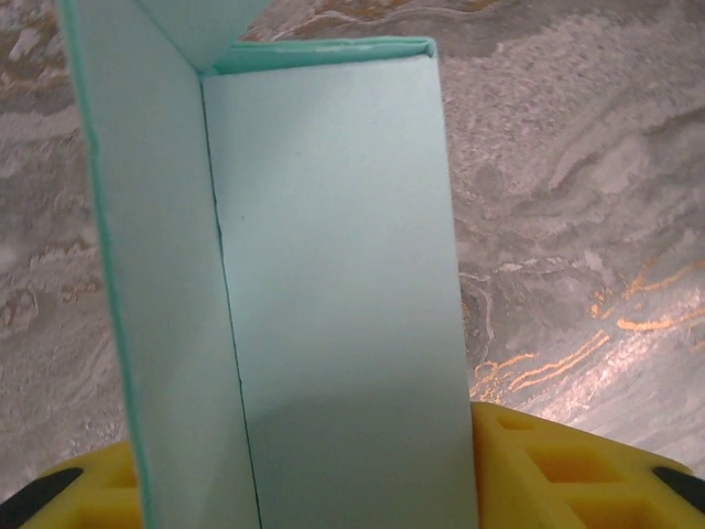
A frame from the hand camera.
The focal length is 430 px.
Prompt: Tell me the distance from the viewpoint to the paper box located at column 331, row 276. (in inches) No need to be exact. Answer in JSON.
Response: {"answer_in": 3}

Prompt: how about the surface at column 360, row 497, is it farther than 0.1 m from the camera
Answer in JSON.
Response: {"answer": false}

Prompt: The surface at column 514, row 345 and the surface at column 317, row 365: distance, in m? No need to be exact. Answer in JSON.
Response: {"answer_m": 0.13}

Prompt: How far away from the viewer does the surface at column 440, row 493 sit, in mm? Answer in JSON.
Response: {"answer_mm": 73}

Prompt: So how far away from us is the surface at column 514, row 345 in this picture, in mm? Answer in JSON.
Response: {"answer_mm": 175}

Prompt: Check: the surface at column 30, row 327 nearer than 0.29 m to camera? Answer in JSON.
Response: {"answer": true}

